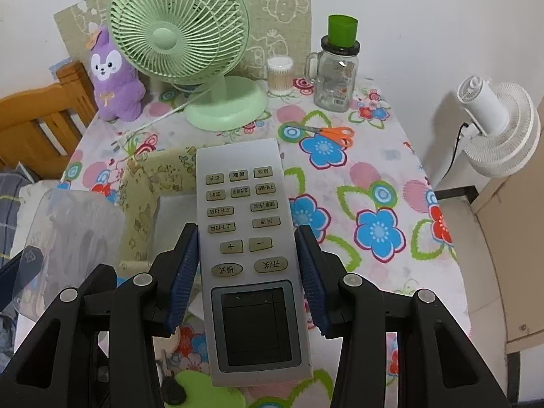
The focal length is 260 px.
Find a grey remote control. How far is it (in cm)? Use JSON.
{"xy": [250, 256], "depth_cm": 10.4}
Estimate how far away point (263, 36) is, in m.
0.51
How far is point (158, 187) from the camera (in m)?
0.36
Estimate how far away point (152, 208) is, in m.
0.35
